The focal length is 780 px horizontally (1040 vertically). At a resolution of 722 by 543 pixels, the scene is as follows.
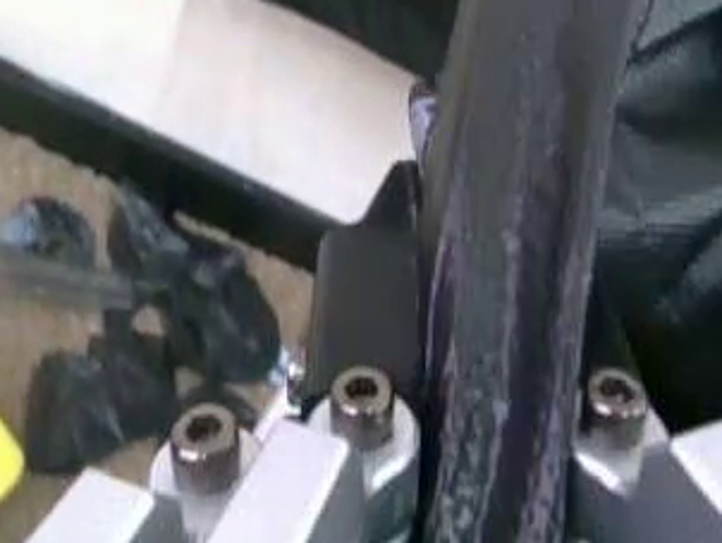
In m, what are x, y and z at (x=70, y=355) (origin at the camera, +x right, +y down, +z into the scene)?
(-0.190, 0.041, 0.515)

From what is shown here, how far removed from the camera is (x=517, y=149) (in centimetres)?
9.6

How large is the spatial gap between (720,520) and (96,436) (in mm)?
487

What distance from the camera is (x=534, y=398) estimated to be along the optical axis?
3.43 inches

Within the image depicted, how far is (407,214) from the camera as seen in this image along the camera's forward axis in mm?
119

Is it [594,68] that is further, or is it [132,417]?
[132,417]

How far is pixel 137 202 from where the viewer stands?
573 millimetres

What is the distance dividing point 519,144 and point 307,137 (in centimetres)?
46.2

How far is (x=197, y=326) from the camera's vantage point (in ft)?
1.873

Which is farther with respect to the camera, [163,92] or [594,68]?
[163,92]

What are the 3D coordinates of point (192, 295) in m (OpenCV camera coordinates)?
(-0.123, 0.013, 0.575)

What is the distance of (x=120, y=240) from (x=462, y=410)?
1.664ft

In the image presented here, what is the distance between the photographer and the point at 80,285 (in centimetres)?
52.9

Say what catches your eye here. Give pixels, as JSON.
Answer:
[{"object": "black film", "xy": [512, 328]}]

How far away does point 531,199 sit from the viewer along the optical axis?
3.66 inches

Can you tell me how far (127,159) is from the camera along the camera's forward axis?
0.563m

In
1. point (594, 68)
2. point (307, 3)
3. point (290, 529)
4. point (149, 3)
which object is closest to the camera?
point (290, 529)

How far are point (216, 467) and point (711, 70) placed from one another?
0.120 metres
